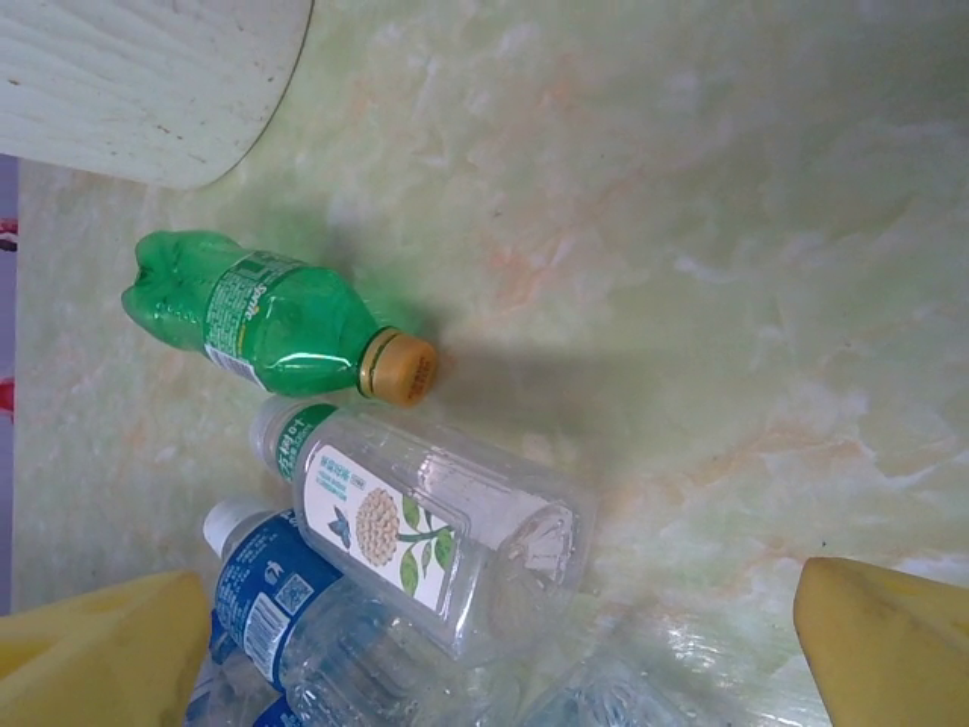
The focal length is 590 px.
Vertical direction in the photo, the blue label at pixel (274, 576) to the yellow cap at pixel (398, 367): up.
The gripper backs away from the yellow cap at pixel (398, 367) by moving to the right.
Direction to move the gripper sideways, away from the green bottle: right.
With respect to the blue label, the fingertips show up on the right side of the frame.
